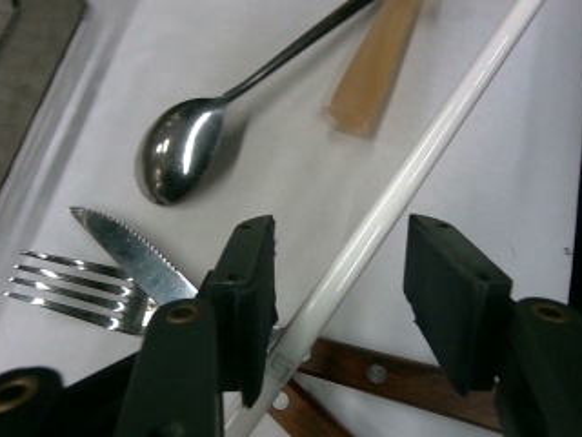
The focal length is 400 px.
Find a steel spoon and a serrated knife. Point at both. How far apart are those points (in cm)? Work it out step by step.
Steel spoon: at (182, 152), depth ≈ 16.7 cm
Serrated knife: at (128, 250), depth ≈ 15.9 cm
Difference in the image plane ≈ 4.5 cm
Depth difference = 16.7 - 15.9 = 0.8 cm
Straight-line distance = √(difference in the image plane² + depth difference²) = √(4.5² + 0.8²) = 4.6 cm
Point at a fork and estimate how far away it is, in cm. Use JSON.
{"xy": [73, 292], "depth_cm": 16.2}
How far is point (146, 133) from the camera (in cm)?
17.4
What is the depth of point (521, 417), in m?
0.063
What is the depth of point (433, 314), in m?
0.085
